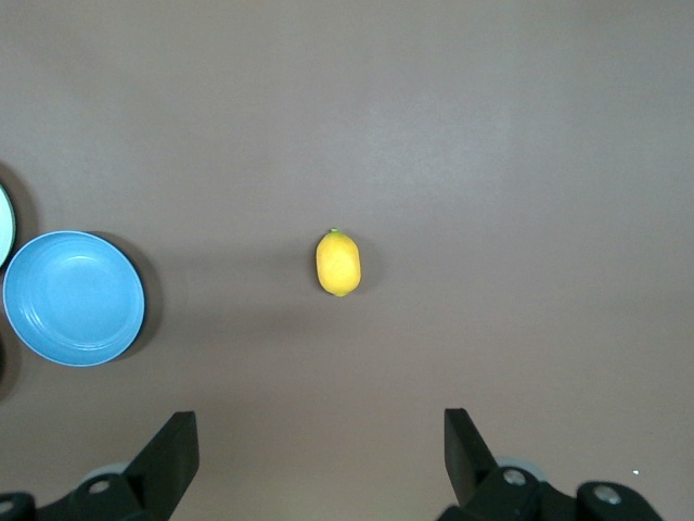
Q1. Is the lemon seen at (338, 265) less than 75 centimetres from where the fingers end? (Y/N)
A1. Y

